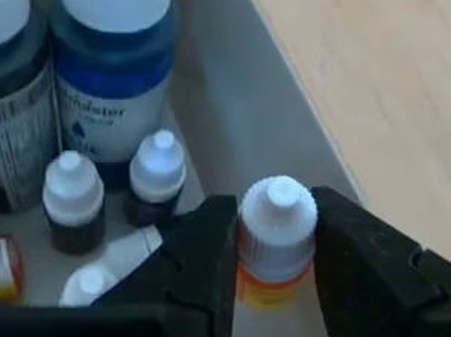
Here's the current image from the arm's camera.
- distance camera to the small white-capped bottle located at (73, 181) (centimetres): 13.6
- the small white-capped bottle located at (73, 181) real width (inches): 0.6
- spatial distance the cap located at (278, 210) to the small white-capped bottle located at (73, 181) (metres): 0.070
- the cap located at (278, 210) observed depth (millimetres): 89
